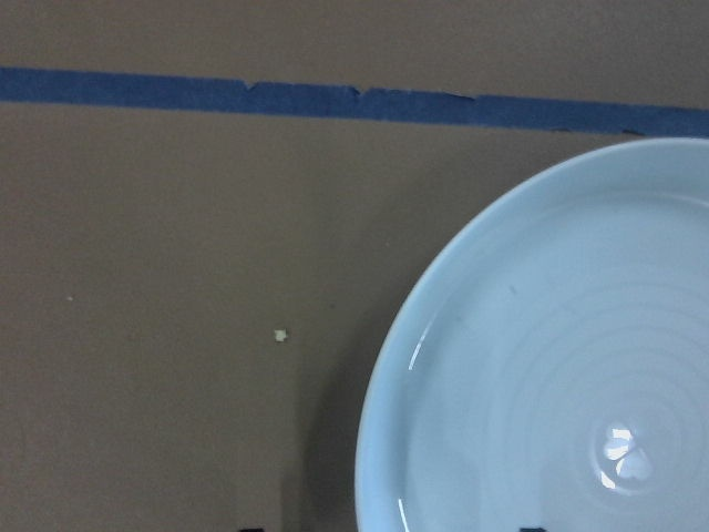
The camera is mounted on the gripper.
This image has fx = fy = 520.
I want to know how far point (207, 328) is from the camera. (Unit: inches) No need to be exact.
6 inches
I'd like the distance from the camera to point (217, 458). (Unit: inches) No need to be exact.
6 inches
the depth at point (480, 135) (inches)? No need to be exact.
6 inches
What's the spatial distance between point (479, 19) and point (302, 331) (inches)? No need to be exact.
4 inches
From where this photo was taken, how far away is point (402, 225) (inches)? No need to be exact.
6 inches
